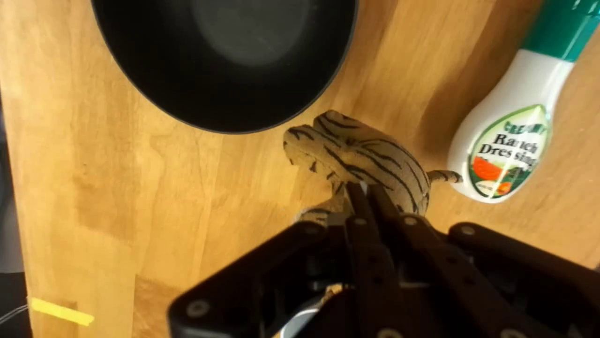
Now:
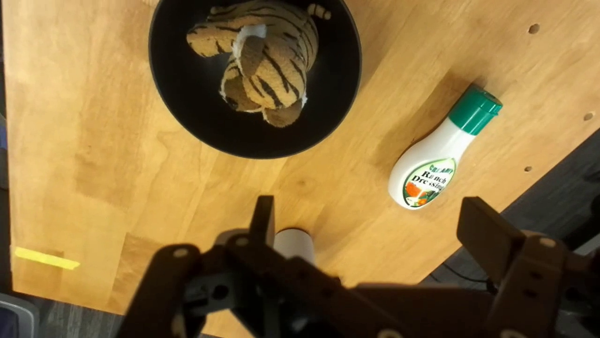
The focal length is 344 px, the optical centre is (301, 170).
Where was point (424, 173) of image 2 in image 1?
[498, 138]
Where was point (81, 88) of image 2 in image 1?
[68, 94]
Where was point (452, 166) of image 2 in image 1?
[541, 120]
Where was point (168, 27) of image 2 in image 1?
out of view
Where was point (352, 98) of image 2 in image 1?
[352, 13]
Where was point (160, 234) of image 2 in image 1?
[171, 274]
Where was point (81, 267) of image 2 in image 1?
[96, 323]
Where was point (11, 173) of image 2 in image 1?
[18, 207]
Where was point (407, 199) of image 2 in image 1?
[478, 185]
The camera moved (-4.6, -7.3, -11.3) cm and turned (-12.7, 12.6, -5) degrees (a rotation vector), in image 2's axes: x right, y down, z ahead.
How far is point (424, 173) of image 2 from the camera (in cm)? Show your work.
Same point in image 1: (498, 138)
Lens distortion: small
With the camera's turn undone = (498, 138) rotated by (12.7, -12.6, 5) degrees = (418, 78)
Disparity in y = 78 − 173 = -95 px
Pixels from centre = 78 − 170 = -92 px
Depth = (focal length × move down − pixels from centre × move ahead) ÷ disparity = (344 × (-7.3) − (-92) × (-11.3)) ÷ (-95) = (-2511.2 − 1039.6) ÷ (-95) = -3550.8 ÷ (-95) = 37.4 cm
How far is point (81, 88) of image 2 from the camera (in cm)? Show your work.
Same point in image 1: (68, 94)
Lens distortion: small
With the camera's turn undone = (68, 94) rotated by (12.7, -12.6, 5) degrees = (-83, -51)
Disparity in x = -83 − 81 = -164 px
Pixels from centre = -83 − 301 = -384 px
Depth = (focal length × move right − pixels from centre × move ahead) ÷ disparity = (344 × (-4.6) − (-384) × (-11.3)) ÷ (-164) = (-1582.4 − 4339.2) ÷ (-164) = -5921.6 ÷ (-164) = 36.1 cm
